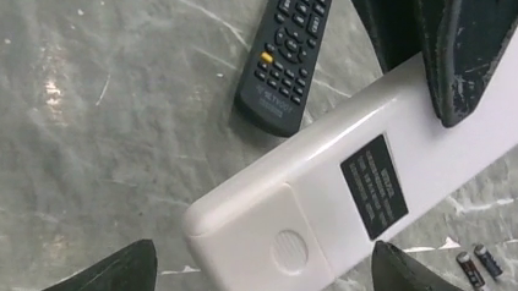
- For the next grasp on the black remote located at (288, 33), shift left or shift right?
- Right
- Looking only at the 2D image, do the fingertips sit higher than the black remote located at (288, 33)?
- No
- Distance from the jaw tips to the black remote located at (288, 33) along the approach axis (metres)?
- 0.214 metres
